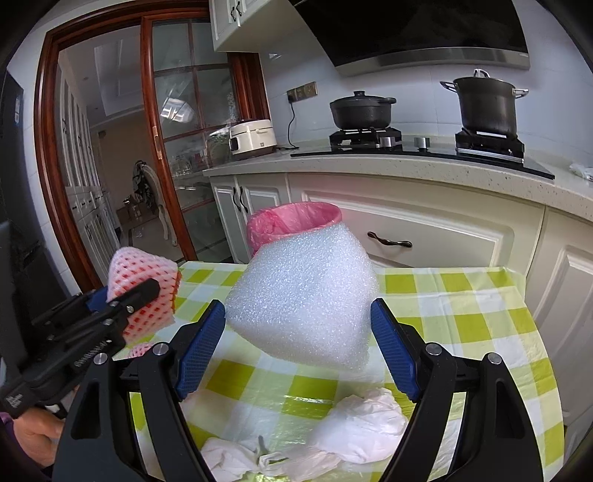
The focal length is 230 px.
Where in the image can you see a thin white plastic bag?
(241, 459)

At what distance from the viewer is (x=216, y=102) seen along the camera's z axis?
4.364ft

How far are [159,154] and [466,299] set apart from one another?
5.101 feet

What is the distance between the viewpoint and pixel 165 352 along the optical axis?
0.071m

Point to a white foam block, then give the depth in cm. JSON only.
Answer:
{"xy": [303, 296], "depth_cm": 10.5}

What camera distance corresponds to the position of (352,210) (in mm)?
607

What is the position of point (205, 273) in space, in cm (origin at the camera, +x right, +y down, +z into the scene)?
(-23.0, 7.1, 53.2)

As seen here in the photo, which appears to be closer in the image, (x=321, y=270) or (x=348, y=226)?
(x=321, y=270)

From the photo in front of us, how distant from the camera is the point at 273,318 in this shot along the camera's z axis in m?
0.103

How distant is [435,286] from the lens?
0.353 metres

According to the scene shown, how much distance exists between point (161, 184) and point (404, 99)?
142.9cm

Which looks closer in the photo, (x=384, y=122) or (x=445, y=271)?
(x=445, y=271)

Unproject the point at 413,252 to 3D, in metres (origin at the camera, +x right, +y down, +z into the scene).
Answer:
(0.283, 0.018, 0.513)

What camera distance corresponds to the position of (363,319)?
111 mm

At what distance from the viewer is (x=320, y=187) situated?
0.660 metres

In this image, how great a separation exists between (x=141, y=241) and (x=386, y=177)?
141.78 inches

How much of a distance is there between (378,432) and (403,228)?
0.463m

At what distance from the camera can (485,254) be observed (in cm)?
36.3

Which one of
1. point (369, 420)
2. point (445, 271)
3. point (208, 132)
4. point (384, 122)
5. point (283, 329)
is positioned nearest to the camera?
point (283, 329)
